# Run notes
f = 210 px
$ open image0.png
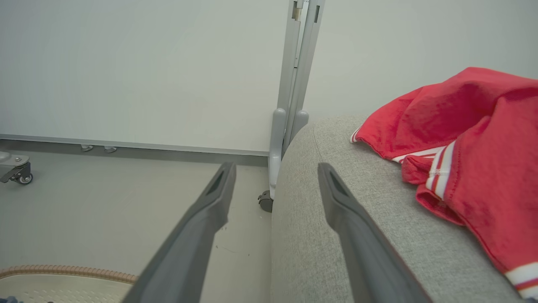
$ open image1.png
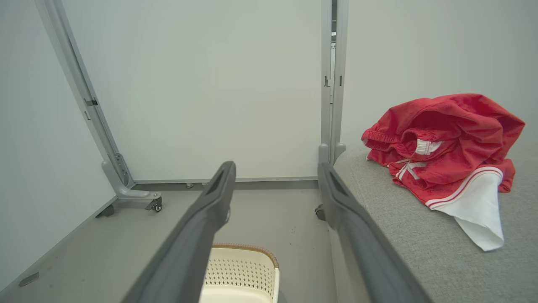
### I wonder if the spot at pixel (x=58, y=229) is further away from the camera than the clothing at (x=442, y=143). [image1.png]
yes

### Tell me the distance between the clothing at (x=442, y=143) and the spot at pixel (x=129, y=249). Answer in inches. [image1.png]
Approximately 38.1 inches.

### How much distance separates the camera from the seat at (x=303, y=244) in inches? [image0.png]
Roughly 7.9 inches from the viewpoint.

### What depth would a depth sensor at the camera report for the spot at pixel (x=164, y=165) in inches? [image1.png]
I'd say 38.9 inches.

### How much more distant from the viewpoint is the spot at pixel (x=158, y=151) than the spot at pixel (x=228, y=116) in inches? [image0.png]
The spot at pixel (x=158, y=151) is farther by 5.7 inches.

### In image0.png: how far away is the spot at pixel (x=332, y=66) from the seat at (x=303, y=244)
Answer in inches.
~19.4 inches

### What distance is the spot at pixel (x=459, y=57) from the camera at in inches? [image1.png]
The camera is 26.0 inches from the spot at pixel (x=459, y=57).

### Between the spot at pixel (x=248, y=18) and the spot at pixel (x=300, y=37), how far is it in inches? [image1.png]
It comes to 7.5 inches.

